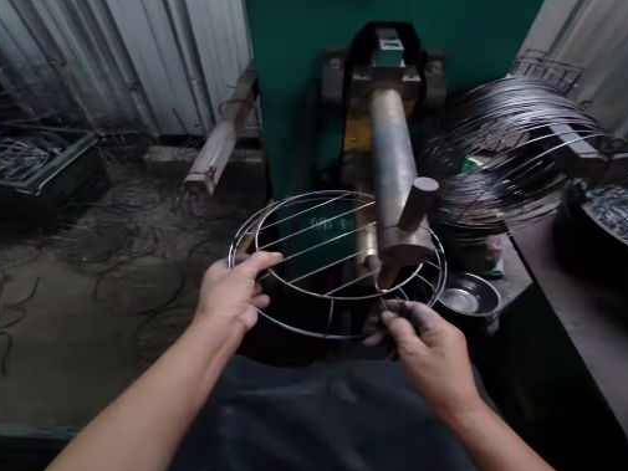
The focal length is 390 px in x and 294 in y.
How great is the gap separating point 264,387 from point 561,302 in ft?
1.613

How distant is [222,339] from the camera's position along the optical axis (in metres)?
0.365

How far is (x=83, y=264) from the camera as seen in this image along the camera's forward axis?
51.23 inches

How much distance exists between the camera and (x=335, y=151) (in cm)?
66.4

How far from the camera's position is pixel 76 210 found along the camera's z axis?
1.349 m

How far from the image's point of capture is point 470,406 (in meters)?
0.331

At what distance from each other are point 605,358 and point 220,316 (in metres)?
0.558

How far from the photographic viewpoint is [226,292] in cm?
37.7

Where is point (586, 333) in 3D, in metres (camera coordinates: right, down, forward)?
(0.410, 0.192, 0.619)

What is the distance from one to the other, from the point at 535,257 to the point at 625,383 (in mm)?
258

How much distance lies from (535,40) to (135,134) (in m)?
1.404

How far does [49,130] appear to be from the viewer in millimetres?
1268

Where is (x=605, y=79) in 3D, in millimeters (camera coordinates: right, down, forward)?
(936, -665, 1171)

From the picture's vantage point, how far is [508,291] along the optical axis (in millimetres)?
1268

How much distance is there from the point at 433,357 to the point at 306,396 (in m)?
0.262

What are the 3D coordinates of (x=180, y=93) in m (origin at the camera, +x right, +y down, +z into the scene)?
(-0.447, -0.628, 1.244)

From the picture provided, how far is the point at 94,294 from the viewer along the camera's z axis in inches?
49.14

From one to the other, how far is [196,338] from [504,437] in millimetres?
260
